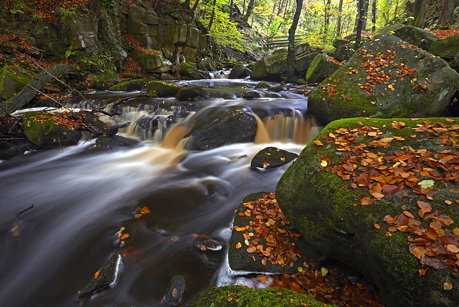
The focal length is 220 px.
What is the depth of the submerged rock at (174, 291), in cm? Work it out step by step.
Edge pixels: (181, 275), (171, 304)
Physical span ≈ 34.9 cm
Span in the image = √((181 − 171)² + (304 − 275)²) = 31 px
Depth = focal length × physical span ÷ span in the image = 220 × 34.9 ÷ 31 = 247.7 cm
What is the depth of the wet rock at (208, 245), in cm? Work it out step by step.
Edge pixels: (196, 245), (222, 245)
Physical span ≈ 37.3 cm
Span in the image = 222 − 196 = 26 px
Depth = focal length × physical span ÷ span in the image = 220 × 37.3 ÷ 26 = 315.6 cm
